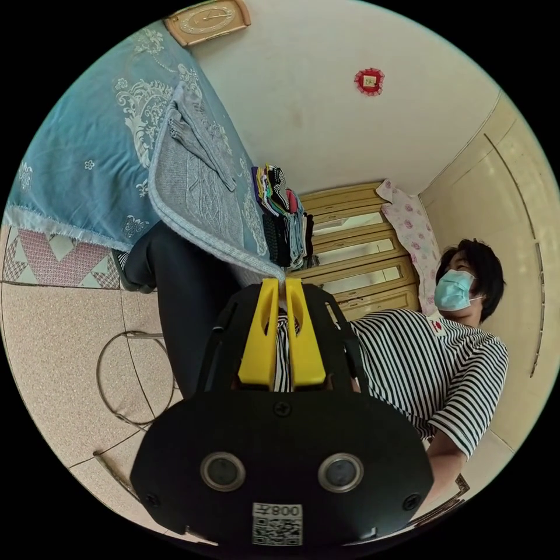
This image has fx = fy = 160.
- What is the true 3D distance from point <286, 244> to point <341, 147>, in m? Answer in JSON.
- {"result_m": 1.24}
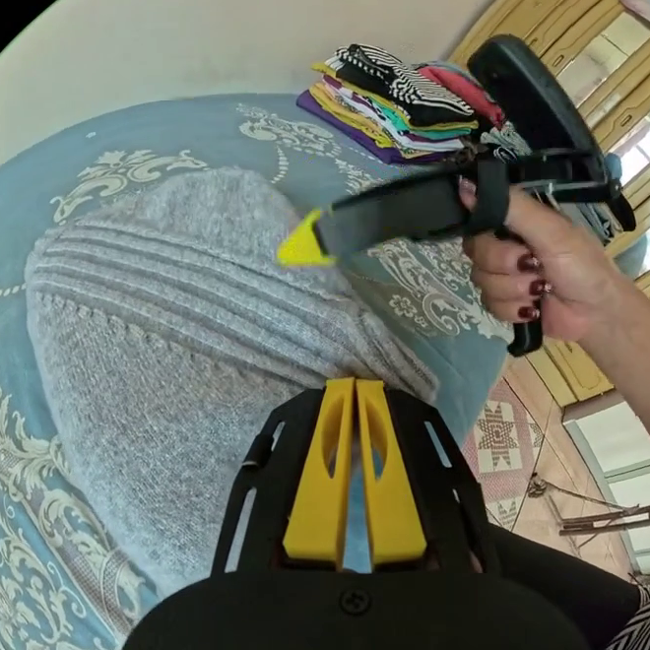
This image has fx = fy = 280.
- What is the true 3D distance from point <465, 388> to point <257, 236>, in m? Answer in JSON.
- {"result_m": 0.30}
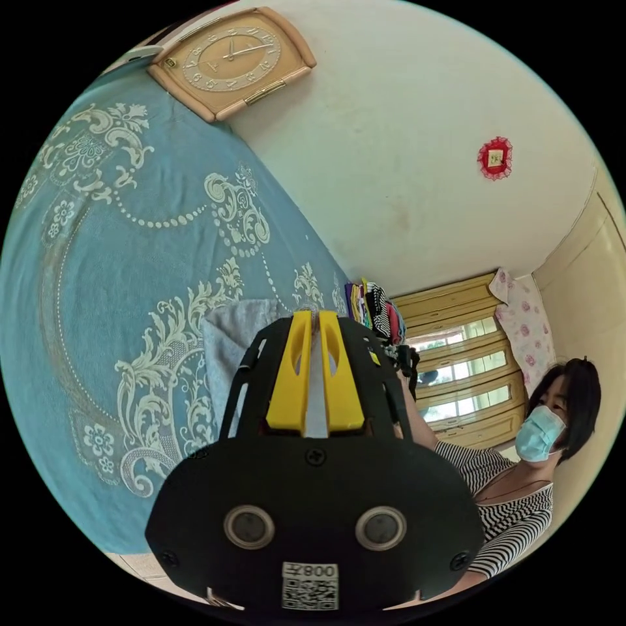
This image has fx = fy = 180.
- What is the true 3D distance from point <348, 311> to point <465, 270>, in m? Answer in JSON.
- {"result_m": 1.45}
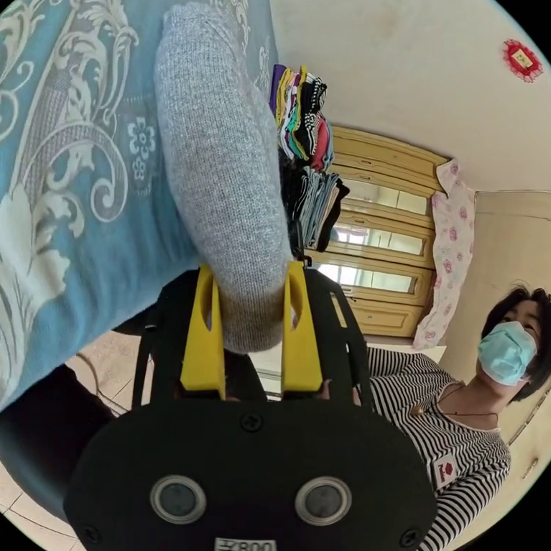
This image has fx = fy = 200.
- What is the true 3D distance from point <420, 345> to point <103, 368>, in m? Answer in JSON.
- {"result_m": 2.62}
